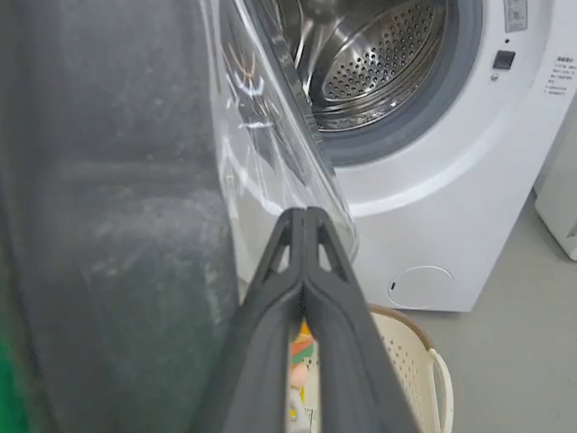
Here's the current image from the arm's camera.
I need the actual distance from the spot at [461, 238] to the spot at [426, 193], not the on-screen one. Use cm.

11.1

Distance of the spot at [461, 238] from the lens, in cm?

61.9

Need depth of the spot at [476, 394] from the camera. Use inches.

25.2

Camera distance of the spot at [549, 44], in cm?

43.0

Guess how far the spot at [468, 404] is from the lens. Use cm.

62.8

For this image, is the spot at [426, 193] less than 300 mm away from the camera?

No

